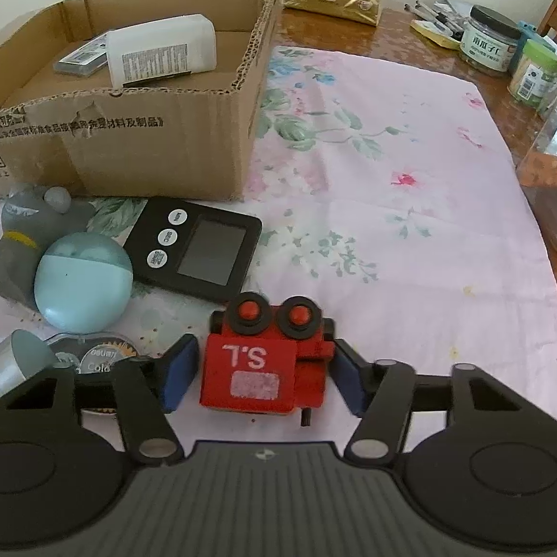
Input: The white plastic container @ (170, 46) is fixed in place. Closer to the camera or farther from it: which way does the red toy train @ (267, 357) have to go to reach it?
Output: farther
Input: Is the red toy train @ (267, 357) more than 20 mm wide from edge to edge? Write 1 for yes and 0 for no.
Output: 1
Input: The white plastic container @ (170, 46) is fixed in place; which horizontal direction should the cardboard box @ (15, 120) be shifted to reach it?
Output: right
Input: what's the camera-frame offset from the cardboard box @ (15, 120) to the red toy train @ (267, 357) (left/right, up/down, forward/back)? In mm, please.
Output: 135 to the right, then 109 down, then 27 back
Input: Which is it in the photo: is the red toy train @ (267, 357) up or down from the white plastic container @ (170, 46)?
Output: down
